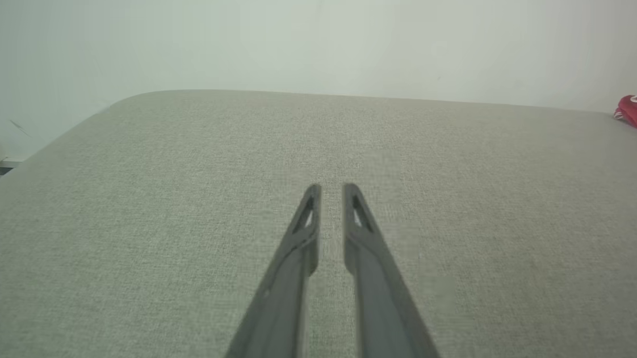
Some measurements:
How far does the camera sit from the spot at (x=83, y=190)? [centimetres] Leave out the unit.
=> 24.8
Which of the spot at (x=93, y=159) and the spot at (x=159, y=122) is at the front, depth-wise?
=> spot at (x=93, y=159)
Pick the nearer of the spot at (x=242, y=159) and the spot at (x=30, y=78).
=> spot at (x=242, y=159)
Could you estimate how far the spot at (x=527, y=323) is from the camera? [centimetres] Leave out the unit.
=> 16.4
The spot at (x=83, y=190) is how far from the spot at (x=242, y=159)? [centimetres] Leave out the unit.
=> 14.4
